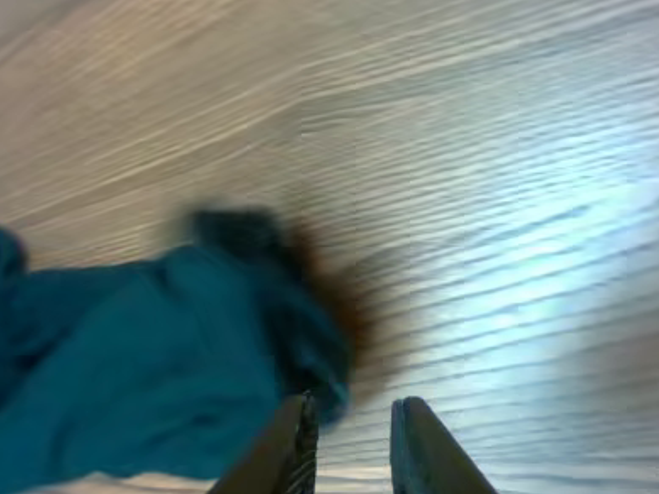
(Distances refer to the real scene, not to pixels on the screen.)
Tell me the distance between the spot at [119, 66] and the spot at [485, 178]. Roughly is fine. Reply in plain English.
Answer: About 0.29 meters, straight-line.
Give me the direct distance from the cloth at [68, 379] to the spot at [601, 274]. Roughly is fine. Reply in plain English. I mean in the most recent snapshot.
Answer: That's roughly 0.33 meters.
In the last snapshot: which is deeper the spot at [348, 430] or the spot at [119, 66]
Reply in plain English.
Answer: It would be the spot at [119, 66].
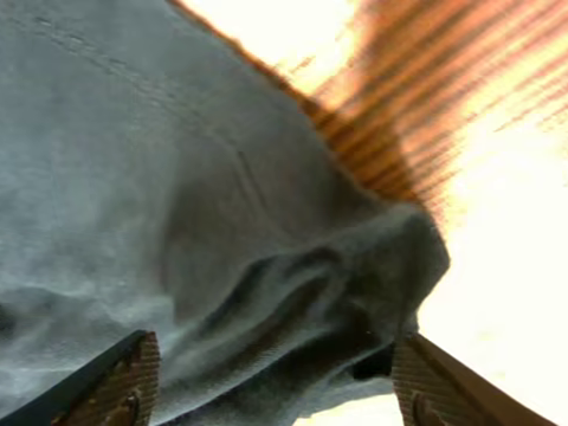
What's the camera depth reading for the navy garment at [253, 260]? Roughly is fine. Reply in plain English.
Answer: It's about 0.10 meters away.
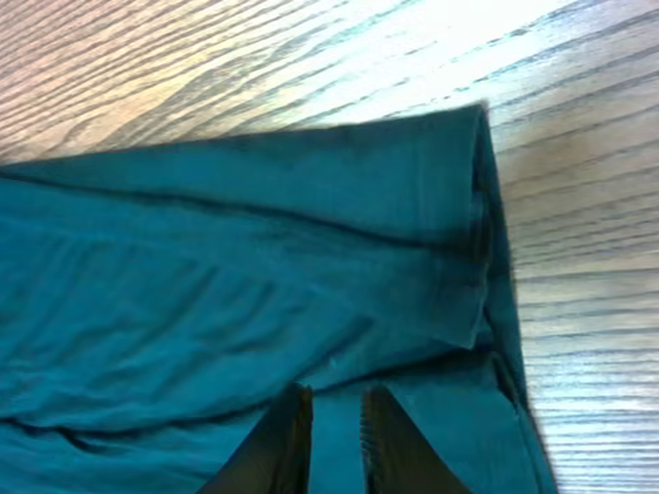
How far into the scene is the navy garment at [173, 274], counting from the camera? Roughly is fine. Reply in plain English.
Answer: I'd say 0.25 meters.
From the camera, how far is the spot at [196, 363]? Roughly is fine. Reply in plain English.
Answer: Roughly 0.26 meters from the viewpoint.
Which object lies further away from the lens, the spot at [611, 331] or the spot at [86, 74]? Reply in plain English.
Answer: It would be the spot at [86, 74].
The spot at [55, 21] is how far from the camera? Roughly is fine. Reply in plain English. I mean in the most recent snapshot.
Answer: The camera is 0.22 meters from the spot at [55, 21].
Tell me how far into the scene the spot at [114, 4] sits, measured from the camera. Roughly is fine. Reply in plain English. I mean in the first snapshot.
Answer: About 0.43 meters from the camera.
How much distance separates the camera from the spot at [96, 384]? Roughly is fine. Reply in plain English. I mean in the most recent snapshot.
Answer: Close to 0.30 meters.
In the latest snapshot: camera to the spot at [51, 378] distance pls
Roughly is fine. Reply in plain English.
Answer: The camera is 0.31 meters from the spot at [51, 378].
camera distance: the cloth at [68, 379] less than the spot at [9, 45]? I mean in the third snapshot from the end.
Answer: yes
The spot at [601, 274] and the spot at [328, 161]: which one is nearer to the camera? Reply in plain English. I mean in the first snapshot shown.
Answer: The spot at [601, 274] is nearer.
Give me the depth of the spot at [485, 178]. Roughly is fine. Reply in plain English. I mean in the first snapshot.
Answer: The depth is 0.29 meters.
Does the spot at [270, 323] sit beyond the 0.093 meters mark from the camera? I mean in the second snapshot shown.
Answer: yes
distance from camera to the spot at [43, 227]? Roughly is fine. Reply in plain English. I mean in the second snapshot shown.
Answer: The camera is 0.11 meters from the spot at [43, 227].
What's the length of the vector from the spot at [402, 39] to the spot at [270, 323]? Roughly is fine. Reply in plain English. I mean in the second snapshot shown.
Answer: I get 0.09 meters.
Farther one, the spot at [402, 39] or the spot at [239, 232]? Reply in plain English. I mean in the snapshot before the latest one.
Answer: The spot at [239, 232] is deeper.
